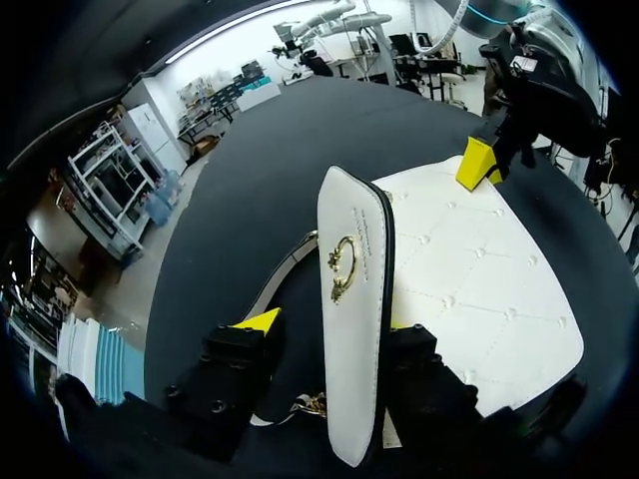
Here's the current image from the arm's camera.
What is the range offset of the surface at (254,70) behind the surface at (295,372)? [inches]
140.4 inches.
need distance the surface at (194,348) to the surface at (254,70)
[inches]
222.0 inches.
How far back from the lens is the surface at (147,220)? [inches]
110.0 inches.
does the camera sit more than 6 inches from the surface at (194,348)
Yes.
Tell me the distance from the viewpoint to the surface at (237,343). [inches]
2.9 inches.
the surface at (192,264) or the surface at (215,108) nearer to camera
The surface at (192,264).
